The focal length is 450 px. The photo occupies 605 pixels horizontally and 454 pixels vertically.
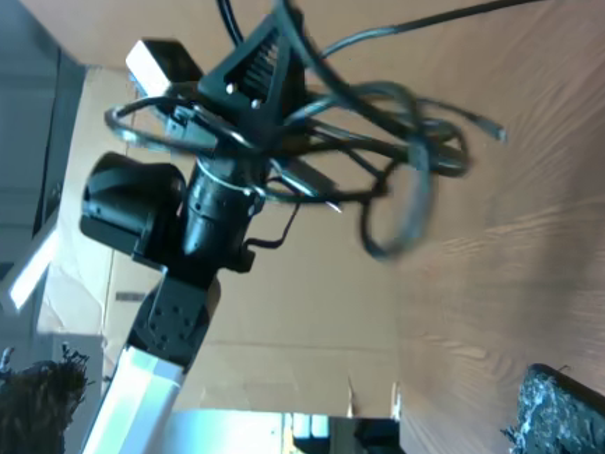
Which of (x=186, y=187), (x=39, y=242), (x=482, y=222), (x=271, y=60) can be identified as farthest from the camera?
(x=39, y=242)

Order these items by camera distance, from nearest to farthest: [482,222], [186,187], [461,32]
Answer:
[186,187], [482,222], [461,32]

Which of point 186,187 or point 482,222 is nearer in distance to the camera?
point 186,187

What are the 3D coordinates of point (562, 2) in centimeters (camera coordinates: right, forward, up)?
(26.0, 44.5, 22.5)

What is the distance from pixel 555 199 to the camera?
453 mm

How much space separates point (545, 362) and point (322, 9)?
0.61 metres

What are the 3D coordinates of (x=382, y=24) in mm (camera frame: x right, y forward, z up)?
(138, 777, 351)

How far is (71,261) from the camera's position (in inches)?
41.11

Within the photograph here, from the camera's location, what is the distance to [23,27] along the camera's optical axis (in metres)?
3.15

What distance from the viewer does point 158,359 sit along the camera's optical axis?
367 millimetres

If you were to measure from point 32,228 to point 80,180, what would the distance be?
2.48m

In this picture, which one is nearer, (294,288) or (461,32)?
(461,32)

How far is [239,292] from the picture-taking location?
1043 mm

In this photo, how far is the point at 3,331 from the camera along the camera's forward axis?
9.304 feet

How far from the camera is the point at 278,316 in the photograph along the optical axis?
1037mm

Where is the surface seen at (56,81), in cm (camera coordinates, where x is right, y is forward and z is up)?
(-185.5, 337.6, 109.8)

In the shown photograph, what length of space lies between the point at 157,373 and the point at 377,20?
66.2 cm

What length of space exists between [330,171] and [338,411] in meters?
0.55

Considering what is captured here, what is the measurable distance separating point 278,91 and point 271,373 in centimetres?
83.8

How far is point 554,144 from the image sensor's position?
18.00 inches

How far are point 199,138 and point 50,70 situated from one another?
376.1 centimetres

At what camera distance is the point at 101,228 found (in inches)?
14.02

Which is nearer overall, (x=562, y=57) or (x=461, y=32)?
(x=562, y=57)
